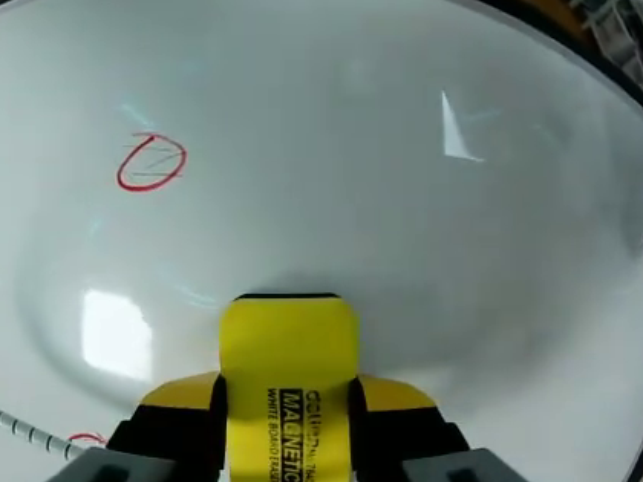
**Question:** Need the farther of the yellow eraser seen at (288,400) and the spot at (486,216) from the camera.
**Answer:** the spot at (486,216)

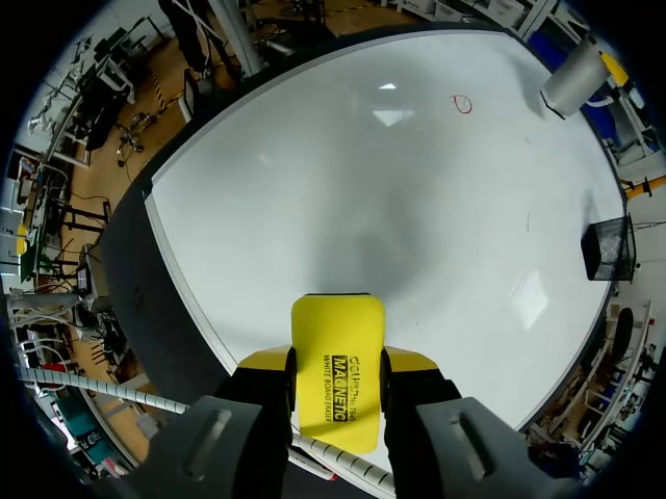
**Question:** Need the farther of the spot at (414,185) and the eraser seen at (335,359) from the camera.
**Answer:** the spot at (414,185)

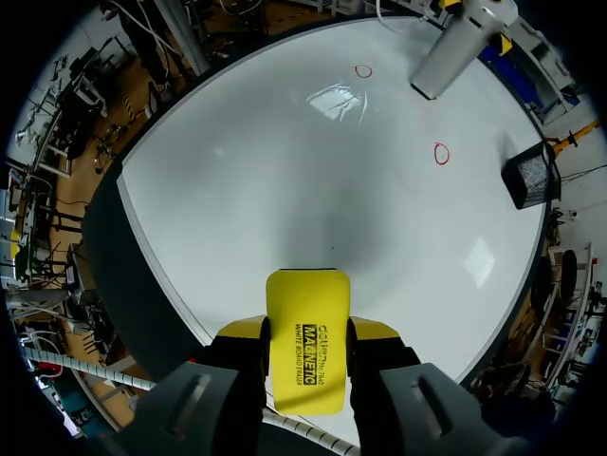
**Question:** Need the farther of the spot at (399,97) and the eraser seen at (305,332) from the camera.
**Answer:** the spot at (399,97)

